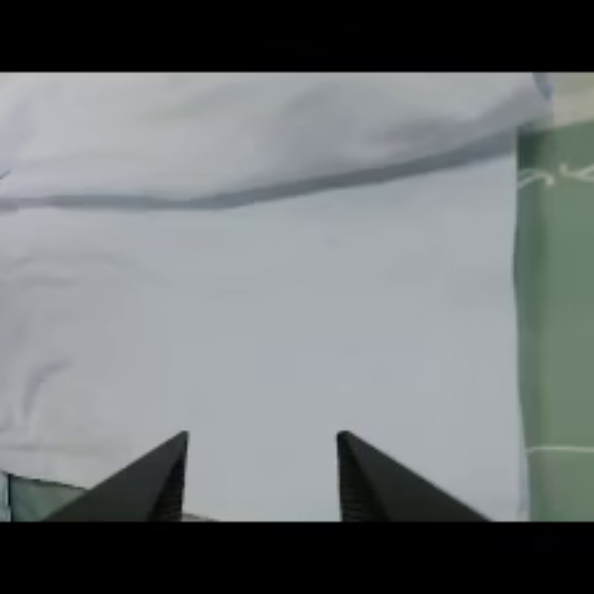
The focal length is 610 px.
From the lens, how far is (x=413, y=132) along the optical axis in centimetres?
28.7

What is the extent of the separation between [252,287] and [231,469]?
114 mm

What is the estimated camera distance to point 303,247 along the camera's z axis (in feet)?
1.064

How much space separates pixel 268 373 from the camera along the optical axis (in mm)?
346

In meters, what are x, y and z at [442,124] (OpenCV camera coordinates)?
(0.064, -0.076, 0.279)

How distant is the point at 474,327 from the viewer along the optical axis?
0.281 metres

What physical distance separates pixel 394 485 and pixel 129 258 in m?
0.288

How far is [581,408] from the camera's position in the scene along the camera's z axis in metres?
0.261

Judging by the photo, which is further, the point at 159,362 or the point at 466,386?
the point at 159,362

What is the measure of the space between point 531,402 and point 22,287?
37.0 centimetres

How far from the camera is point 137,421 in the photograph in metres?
0.409

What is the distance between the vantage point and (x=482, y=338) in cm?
28.0

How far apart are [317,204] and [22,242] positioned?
0.258m

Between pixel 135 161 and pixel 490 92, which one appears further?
pixel 135 161

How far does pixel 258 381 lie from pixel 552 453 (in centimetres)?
15.6

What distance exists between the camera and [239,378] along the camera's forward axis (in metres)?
0.358

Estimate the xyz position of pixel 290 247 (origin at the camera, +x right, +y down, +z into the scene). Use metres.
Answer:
(-0.004, -0.026, 0.329)

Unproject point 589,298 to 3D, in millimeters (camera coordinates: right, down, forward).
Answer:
(117, 1, 255)

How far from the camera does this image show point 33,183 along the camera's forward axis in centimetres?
43.8

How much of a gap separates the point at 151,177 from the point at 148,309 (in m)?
0.083
